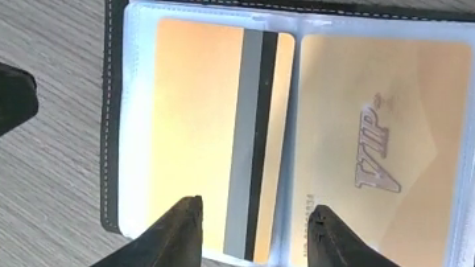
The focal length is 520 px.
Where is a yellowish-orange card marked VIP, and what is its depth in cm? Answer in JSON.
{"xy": [381, 101], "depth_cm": 16.9}
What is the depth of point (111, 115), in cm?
21.3
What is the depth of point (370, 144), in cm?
17.3
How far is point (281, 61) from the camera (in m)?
0.176
